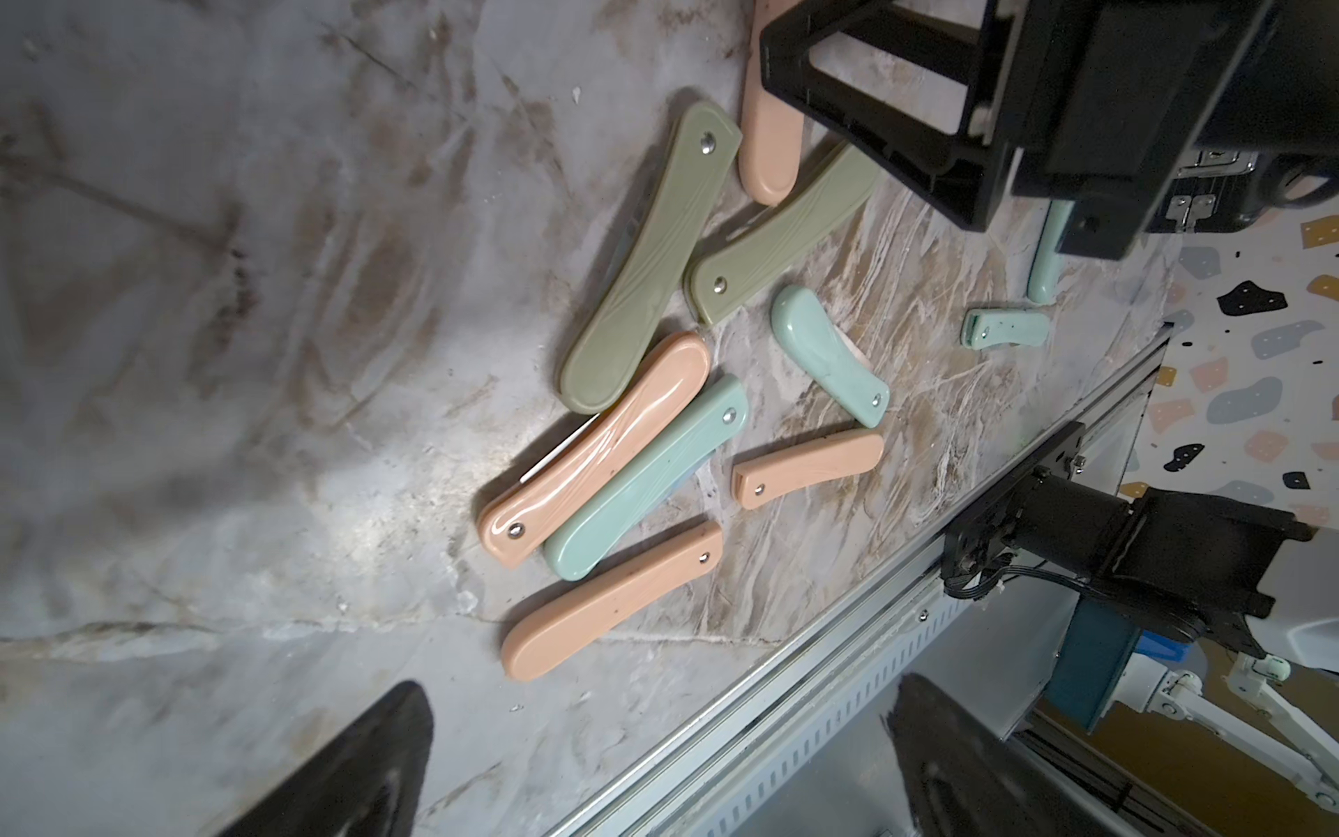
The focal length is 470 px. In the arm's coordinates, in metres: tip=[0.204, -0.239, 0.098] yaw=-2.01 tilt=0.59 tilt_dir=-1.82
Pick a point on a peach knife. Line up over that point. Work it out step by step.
Peach knife: pixel (574, 620)
Going straight down, the gripper lands at: (533, 525)
Offset right in the image ≈ 0.011 m
Offset up in the image ≈ -0.041 m
Image right, in the arm's axes = (cos(yaw), sin(yaw)) = (cos(-2.01), sin(-2.01)) = (-0.425, -0.905)
Image up, in the arm's axes = (-sin(yaw), cos(yaw)) = (0.905, -0.425)
Move = offset right · image right + offset up · image up = 0.011 · (-0.425, -0.905) + (-0.041) · (0.905, -0.425) = (-0.042, 0.007) m
New position = tip + move = (0.204, -0.239) + (-0.042, 0.007) = (0.162, -0.232) m
Distance to move = √((-0.042)² + 0.007²) = 0.043 m
Lined up to begin with (within 0.02 m)? 0.043 ≥ 0.02, so no
